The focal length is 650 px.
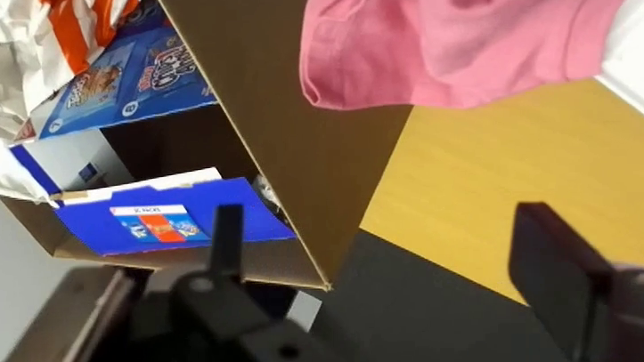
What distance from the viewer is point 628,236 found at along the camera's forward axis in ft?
2.355

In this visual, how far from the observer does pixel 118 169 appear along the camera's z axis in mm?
667

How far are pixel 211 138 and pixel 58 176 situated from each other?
7.10 inches

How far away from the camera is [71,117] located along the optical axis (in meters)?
0.540

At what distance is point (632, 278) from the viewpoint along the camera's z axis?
5.12 inches

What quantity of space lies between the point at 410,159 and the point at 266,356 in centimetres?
68.5

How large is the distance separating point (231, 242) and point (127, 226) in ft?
1.752

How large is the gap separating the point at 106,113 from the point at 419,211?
1.421ft

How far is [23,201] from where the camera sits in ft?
2.331

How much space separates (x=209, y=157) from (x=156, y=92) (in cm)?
22.8

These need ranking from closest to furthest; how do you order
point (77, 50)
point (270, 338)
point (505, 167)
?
1. point (270, 338)
2. point (77, 50)
3. point (505, 167)

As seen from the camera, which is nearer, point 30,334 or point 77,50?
point 30,334

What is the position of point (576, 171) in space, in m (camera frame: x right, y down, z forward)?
(0.257, -0.010, 0.685)

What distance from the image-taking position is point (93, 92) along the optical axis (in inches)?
21.60

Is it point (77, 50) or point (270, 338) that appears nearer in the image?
point (270, 338)

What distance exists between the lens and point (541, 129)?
66.6cm

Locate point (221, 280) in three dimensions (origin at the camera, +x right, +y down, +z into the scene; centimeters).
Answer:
(-1.8, 1.8, 11.9)

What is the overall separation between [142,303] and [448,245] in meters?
0.755

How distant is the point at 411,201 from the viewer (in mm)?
816

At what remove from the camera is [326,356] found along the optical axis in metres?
0.094

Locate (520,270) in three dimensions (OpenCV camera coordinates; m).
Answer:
(0.049, 0.022, 0.167)

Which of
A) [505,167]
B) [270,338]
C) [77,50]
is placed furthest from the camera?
[505,167]
